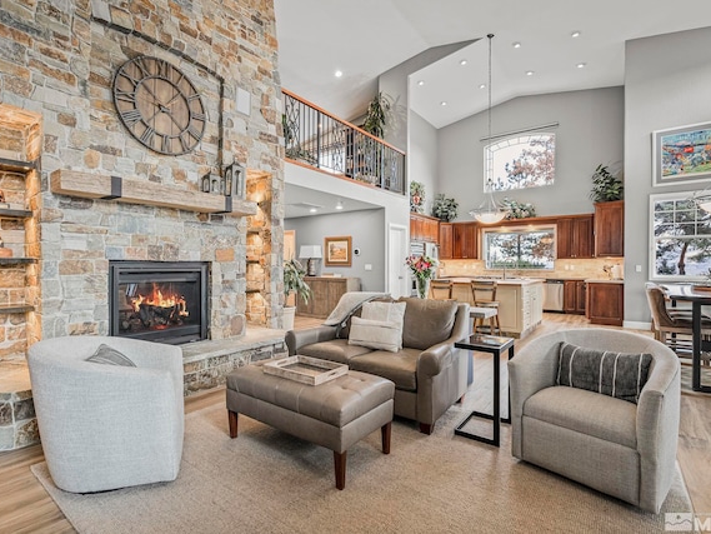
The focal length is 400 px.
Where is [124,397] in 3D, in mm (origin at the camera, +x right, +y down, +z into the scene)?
(-1219, 684, 2063)

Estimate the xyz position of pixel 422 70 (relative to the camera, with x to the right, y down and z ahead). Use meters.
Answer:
(1.39, -4.07, 8.36)

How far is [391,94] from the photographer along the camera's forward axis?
8.84 meters

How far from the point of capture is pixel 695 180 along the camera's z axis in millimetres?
7234

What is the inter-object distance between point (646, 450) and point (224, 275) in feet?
12.6

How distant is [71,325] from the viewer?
323 centimetres

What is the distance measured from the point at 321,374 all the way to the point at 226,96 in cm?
344

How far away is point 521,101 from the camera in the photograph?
10383mm

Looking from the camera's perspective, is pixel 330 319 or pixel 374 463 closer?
pixel 374 463

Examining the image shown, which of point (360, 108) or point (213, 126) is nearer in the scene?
point (213, 126)

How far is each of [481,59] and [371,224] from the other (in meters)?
4.01

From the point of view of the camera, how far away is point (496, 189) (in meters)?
10.7

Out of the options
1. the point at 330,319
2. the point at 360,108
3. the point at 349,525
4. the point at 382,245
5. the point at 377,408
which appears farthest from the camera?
the point at 360,108

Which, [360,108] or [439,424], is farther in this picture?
[360,108]

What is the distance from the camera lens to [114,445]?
2.06 m

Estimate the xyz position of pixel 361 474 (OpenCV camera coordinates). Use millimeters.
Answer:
(34, 1215, 2346)

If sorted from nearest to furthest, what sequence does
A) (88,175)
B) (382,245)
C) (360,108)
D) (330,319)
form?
(88,175) → (330,319) → (382,245) → (360,108)

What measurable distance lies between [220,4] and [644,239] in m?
7.90

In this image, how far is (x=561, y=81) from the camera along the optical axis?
30.2ft

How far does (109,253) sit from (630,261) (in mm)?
8445

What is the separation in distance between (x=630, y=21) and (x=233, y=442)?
8860 millimetres

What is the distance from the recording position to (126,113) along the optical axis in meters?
3.57

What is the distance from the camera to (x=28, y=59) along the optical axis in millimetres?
2973
